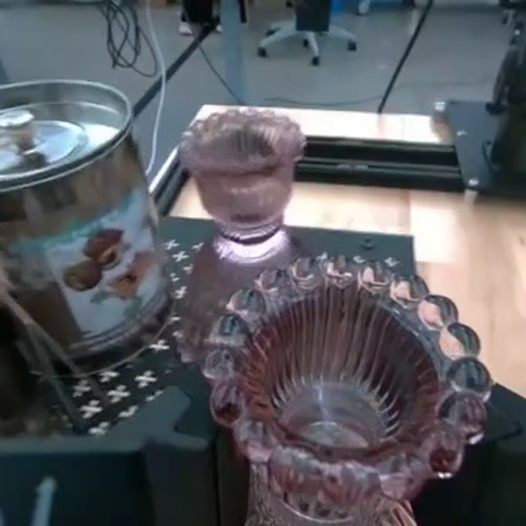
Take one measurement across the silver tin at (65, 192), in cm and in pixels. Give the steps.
Physical span ~ 5.7 cm
Edge pixels: (5, 255), (131, 123)
Span in pixels = sqrt((131 - 5)**2 + (255 - 123)**2) = 182 px
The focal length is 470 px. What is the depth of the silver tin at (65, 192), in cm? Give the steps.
Distance = focal length * physical span / span in pixels = 470 * 5.7 / 182 = 14.7 cm
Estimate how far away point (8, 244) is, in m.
0.142
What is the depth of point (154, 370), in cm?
18.4
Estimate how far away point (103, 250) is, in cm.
15.8
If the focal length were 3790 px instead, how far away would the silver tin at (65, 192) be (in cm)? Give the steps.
Distance = focal length * physical span / span in pixels = 3790 * 5.7 / 182 = 118.7 cm
